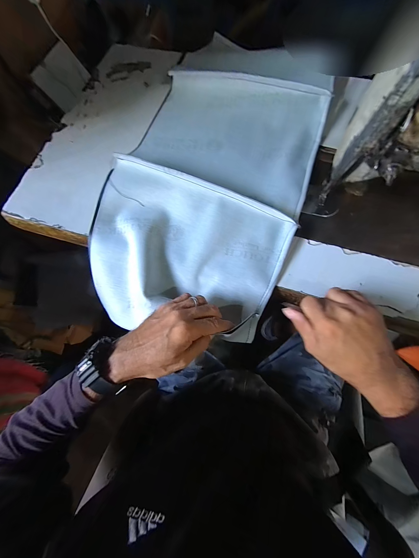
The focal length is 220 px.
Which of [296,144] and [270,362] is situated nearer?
[296,144]

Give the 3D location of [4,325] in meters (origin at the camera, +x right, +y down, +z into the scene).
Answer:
(-0.825, 0.185, 0.885)

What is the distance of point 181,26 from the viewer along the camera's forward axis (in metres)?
1.415

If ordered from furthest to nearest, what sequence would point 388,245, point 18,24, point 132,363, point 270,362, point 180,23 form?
point 180,23 > point 18,24 > point 270,362 > point 388,245 > point 132,363

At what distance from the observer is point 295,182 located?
40.4 centimetres

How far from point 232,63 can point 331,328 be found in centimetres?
68.3

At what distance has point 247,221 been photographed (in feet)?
1.229

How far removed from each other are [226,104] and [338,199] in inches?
12.04

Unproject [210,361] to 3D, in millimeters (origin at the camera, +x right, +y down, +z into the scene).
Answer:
(3, 197, 521)

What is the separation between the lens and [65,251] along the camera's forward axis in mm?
972

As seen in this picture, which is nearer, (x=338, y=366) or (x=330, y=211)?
(x=338, y=366)

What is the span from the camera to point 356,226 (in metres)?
0.387

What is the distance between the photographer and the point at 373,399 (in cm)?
25.5

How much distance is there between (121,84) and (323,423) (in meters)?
0.875

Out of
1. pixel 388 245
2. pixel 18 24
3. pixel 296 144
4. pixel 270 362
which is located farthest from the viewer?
pixel 18 24

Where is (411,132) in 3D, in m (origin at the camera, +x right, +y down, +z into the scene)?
(0.211, -0.154, 0.231)

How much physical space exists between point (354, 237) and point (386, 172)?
0.426 feet

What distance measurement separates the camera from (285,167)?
0.419 metres

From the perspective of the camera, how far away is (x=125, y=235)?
38.4 centimetres

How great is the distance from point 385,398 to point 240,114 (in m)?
0.537

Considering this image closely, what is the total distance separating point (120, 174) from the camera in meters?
0.393

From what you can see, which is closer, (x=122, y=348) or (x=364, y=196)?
(x=122, y=348)

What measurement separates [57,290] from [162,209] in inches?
33.52
